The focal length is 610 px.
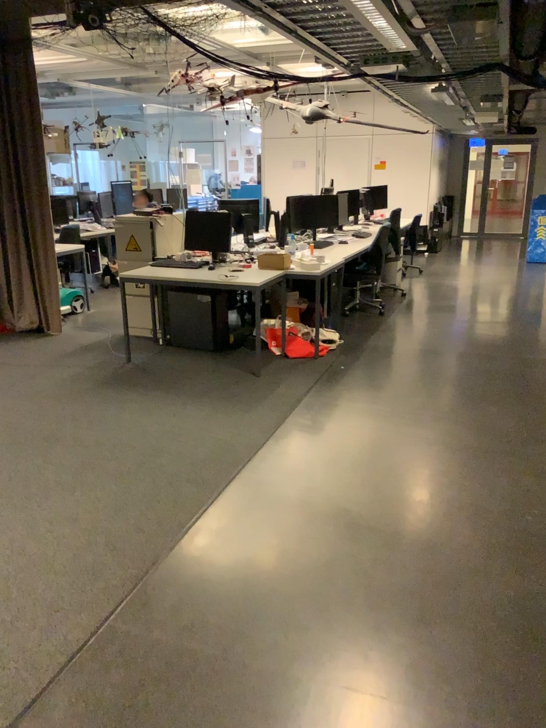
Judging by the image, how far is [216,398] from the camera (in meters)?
4.14

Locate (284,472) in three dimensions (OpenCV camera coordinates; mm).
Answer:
(65, 605, 3162)

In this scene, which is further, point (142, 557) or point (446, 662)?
point (142, 557)

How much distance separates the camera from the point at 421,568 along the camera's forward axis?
7.77ft

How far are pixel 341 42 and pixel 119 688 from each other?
10.2 feet

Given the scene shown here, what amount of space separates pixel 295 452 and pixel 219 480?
522 mm

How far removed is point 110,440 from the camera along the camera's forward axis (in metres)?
3.50

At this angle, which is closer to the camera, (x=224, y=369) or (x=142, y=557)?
(x=142, y=557)

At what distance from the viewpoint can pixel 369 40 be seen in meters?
3.01

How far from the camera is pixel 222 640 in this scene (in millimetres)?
2020

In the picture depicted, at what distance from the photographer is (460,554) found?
2.45 metres

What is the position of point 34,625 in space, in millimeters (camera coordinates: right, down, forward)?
(-816, 926, 2082)

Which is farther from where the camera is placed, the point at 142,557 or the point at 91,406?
the point at 91,406

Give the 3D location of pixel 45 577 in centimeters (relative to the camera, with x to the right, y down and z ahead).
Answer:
(-87, 85, 233)

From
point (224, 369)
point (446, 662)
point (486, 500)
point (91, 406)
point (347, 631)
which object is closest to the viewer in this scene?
point (446, 662)

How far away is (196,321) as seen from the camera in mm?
4996

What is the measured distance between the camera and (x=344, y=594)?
7.32 ft

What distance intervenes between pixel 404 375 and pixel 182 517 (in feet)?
7.91

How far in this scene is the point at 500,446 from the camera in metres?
3.39

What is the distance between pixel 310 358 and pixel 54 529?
2.73 metres

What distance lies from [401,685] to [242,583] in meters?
0.70

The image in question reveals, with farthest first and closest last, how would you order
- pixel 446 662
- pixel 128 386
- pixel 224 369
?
pixel 224 369
pixel 128 386
pixel 446 662

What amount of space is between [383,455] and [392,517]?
642mm
